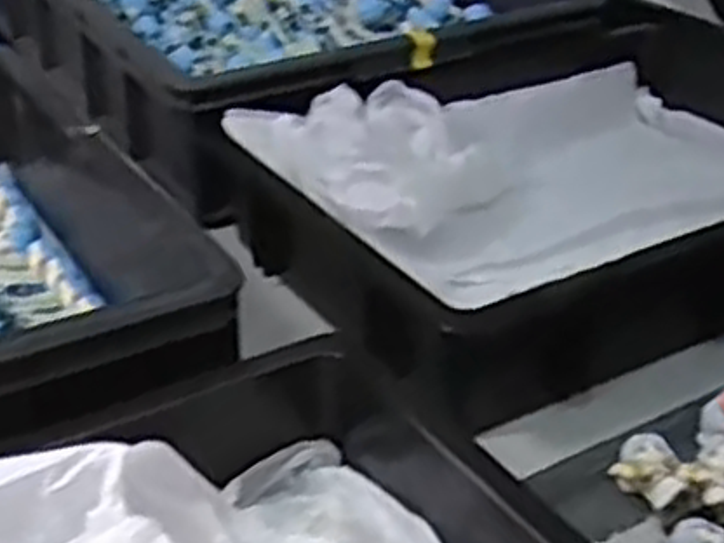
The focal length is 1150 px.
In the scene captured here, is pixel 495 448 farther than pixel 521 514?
Yes

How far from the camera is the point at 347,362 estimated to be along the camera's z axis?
1.829 feet

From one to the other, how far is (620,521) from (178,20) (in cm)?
62.1

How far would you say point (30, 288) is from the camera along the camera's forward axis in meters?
0.735

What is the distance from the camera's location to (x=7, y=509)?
0.459m

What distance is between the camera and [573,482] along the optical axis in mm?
639

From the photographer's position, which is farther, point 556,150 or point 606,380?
point 556,150

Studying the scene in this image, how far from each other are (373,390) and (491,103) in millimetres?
371

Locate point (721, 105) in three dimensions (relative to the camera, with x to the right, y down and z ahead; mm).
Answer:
(282, -131, 908)

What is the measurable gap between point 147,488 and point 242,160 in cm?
32.4

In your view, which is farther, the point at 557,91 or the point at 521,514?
the point at 557,91

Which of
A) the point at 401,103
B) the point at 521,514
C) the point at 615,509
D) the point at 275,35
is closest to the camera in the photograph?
the point at 521,514

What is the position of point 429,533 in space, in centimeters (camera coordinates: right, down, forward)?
(3.1, 12.1, 53.6)

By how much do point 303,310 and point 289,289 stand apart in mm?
19

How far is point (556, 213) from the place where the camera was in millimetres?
815

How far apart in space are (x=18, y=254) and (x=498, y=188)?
1.093 ft

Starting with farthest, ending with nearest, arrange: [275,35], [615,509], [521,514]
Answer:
[275,35] > [615,509] > [521,514]

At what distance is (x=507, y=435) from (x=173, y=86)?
35.2 centimetres

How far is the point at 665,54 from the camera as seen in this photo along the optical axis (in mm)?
942

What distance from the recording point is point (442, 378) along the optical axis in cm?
63.5

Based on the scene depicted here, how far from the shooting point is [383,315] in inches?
25.71

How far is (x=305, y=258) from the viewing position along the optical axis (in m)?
0.741

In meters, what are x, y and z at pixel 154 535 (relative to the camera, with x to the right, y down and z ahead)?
(-0.082, 0.104, 0.458)
